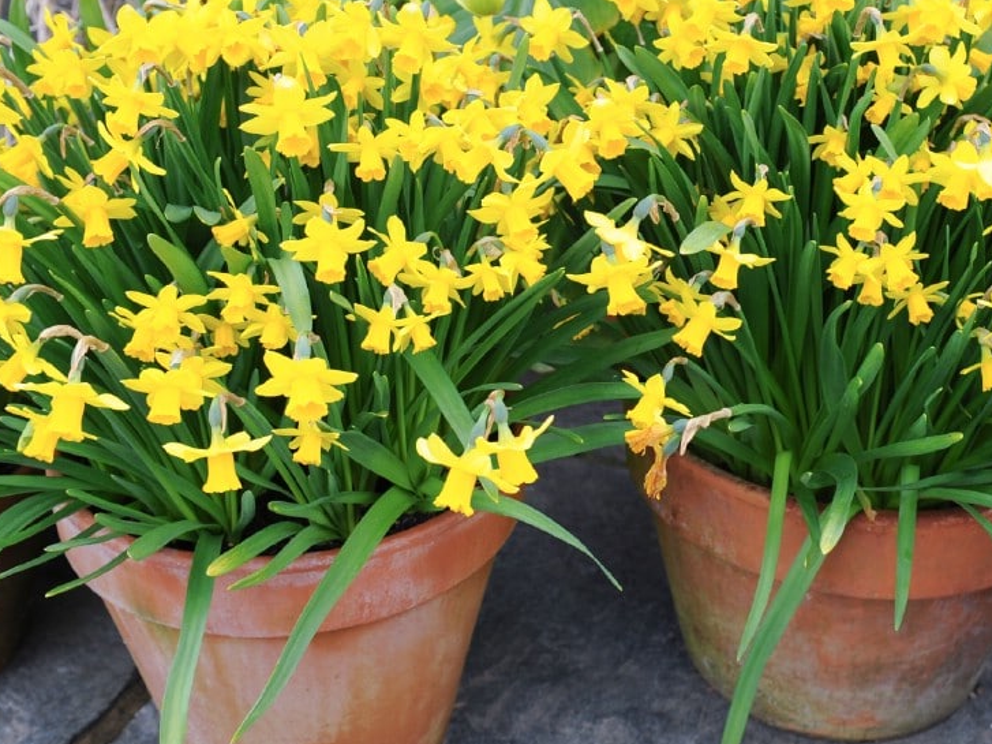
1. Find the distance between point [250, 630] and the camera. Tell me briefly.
About 84.6 centimeters.
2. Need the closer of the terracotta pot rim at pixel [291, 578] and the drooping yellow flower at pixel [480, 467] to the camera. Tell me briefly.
It's the drooping yellow flower.
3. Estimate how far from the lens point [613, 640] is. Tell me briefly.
About 107.2 centimeters.
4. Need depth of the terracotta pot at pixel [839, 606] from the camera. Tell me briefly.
93.6 centimeters.
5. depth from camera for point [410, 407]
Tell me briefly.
Somewhere near 85.8 centimeters.
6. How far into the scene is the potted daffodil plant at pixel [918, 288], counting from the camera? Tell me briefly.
That's 83.5 centimeters.
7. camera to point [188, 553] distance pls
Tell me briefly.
About 84.2 centimeters.
